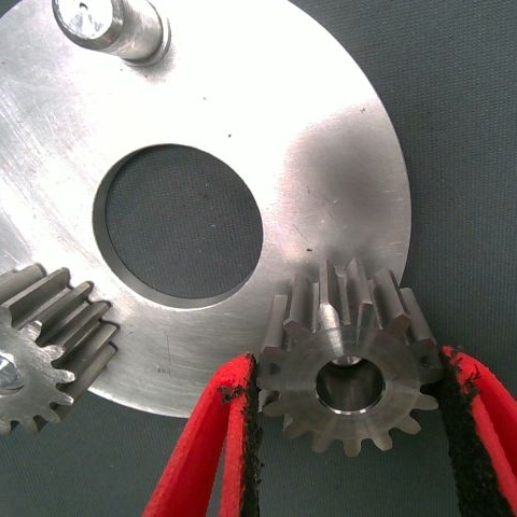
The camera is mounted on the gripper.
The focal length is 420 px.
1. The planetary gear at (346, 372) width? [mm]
38 mm
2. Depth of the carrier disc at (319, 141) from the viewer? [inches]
4.4 in
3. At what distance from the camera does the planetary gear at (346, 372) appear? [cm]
10.0 cm
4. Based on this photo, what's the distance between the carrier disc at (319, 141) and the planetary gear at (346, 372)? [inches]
2.4 in
